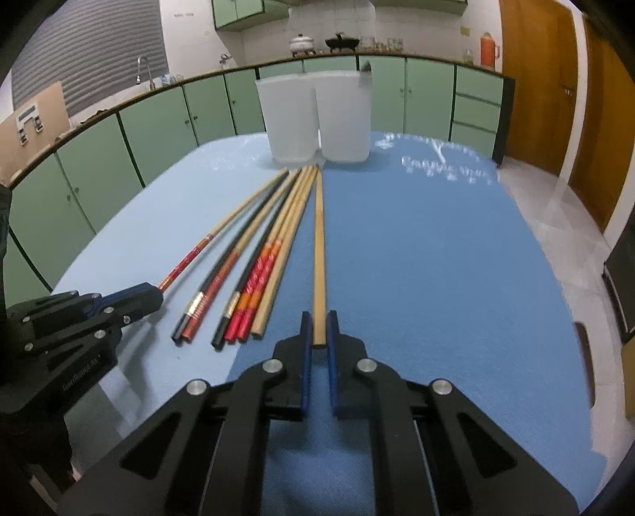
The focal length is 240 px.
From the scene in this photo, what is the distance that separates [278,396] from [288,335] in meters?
0.074

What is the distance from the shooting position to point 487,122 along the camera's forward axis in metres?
1.262

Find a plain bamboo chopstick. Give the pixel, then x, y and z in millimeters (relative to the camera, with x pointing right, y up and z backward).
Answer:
(318, 246), at (0, 10, -185)

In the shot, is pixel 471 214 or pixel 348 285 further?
pixel 471 214

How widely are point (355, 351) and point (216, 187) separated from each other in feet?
0.934

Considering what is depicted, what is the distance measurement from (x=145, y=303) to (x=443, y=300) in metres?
0.203

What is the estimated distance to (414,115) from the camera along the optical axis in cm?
151.5

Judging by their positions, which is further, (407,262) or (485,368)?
(407,262)

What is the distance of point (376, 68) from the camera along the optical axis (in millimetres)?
1359

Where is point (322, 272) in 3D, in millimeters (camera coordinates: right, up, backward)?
(3, -9, -165)

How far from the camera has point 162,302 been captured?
15.0 cm

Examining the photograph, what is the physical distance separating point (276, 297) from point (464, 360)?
0.415ft

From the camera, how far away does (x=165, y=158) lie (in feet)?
4.104

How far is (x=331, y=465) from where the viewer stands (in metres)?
0.083

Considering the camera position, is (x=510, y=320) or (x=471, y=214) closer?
(x=510, y=320)

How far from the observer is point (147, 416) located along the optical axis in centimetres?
9.7

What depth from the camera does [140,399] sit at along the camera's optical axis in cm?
10.5

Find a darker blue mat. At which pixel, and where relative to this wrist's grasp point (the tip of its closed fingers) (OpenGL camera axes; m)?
(435, 258), offset (0.089, 0.037, -0.043)

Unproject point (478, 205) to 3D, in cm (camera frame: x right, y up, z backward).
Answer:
(17.6, 5.9, -22.1)
